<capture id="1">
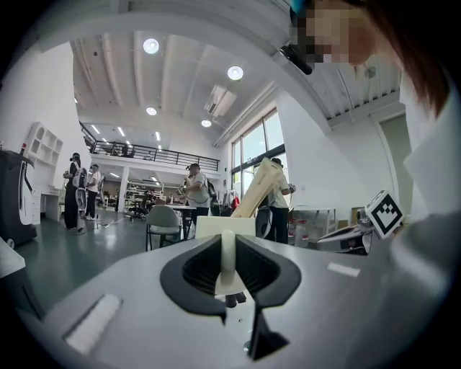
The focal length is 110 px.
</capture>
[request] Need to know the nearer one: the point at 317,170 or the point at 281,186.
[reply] The point at 281,186.
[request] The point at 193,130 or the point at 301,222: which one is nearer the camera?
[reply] The point at 301,222.
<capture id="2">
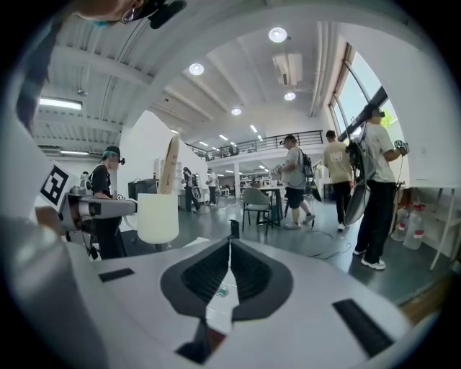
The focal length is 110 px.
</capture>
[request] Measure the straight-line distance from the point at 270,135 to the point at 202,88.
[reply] Approx. 4.76 m.
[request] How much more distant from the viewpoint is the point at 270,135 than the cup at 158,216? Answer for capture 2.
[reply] Approx. 5.92 m.
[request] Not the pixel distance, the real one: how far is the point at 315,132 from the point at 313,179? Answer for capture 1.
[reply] Approx. 1.21 m.
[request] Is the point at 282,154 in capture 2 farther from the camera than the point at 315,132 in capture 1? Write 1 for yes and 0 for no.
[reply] 1
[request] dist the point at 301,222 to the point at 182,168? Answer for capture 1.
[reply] Approx. 5.91 m.
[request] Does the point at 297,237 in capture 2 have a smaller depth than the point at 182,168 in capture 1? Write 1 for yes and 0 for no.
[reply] 1
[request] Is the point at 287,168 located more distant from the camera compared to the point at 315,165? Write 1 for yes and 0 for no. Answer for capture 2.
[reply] 0
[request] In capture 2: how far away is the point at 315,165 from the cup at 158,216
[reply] Approx. 8.36 m.
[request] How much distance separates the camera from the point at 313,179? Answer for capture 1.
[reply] Approx. 2.23 m.
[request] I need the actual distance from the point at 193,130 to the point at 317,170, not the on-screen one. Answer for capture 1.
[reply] Approx. 7.01 m.
